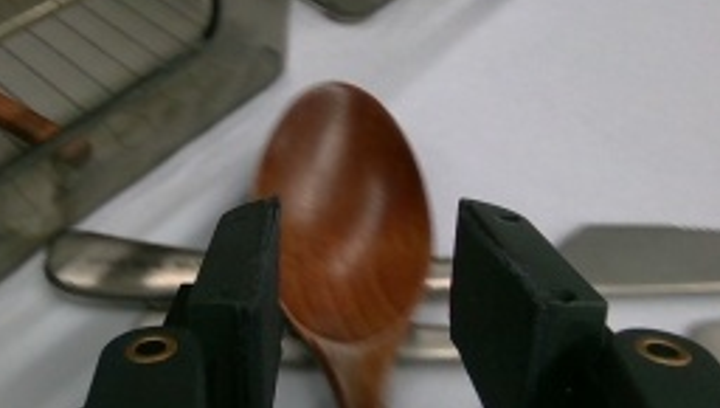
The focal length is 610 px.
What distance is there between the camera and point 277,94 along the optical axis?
0.626ft

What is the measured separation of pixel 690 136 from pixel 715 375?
0.16 metres

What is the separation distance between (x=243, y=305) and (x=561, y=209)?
5.06 inches

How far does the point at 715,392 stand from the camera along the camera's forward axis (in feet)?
0.21

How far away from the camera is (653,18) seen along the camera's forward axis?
24.1 cm

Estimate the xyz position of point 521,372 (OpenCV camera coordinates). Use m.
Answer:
(0.020, 0.021, 0.077)

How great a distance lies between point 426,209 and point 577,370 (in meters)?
0.08

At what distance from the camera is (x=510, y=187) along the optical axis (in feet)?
0.59

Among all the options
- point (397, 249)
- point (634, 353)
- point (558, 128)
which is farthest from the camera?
point (558, 128)

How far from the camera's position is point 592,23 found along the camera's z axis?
23.5 cm

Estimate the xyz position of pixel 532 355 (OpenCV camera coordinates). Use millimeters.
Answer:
(21, 18, 75)

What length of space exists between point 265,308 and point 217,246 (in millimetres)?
13

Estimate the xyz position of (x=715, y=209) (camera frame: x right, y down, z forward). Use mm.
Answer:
(104, 2, 187)

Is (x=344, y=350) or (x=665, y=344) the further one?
(x=344, y=350)

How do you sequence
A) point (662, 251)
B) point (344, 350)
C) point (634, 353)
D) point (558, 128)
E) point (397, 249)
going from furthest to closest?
point (558, 128)
point (662, 251)
point (397, 249)
point (344, 350)
point (634, 353)

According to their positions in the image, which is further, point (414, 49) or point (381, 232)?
point (414, 49)

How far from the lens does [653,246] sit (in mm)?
168

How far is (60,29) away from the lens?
19.3 cm

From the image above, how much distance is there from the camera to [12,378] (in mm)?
128

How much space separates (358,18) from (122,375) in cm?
17.7

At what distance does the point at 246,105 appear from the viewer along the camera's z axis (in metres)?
0.19

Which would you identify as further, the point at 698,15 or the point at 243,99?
the point at 698,15

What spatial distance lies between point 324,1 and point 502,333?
159 mm
